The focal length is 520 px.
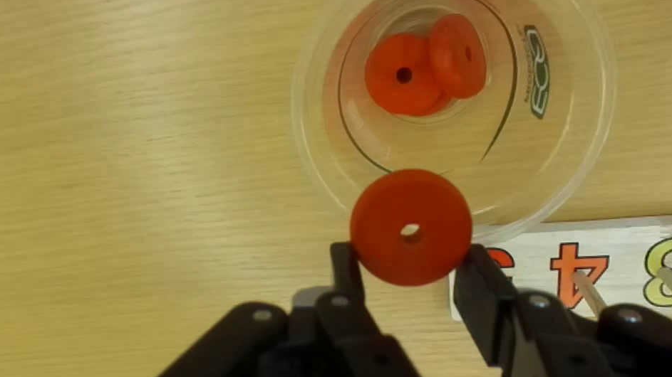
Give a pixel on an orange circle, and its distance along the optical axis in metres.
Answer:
(410, 205), 0.156 metres

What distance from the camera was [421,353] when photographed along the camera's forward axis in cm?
32.8

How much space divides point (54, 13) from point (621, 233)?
311 millimetres

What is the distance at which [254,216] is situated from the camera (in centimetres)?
29.7

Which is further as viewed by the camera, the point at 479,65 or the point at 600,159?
the point at 600,159

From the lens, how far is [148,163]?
291mm

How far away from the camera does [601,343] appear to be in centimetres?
11.8

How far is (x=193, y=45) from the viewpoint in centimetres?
26.5

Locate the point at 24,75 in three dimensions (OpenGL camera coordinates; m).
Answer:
(-0.168, 0.061, -0.277)

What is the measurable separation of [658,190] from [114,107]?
0.287m

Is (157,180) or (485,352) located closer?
(485,352)

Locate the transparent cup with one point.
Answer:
[558, 146]

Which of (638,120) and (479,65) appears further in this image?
(638,120)

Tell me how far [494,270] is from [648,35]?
166 mm

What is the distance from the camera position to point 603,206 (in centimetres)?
27.9

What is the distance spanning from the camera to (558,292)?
0.289 meters

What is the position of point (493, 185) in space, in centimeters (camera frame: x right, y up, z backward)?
(8.3, 0.2, -27.9)

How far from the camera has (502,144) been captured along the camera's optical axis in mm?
272

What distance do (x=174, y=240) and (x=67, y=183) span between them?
7.0cm
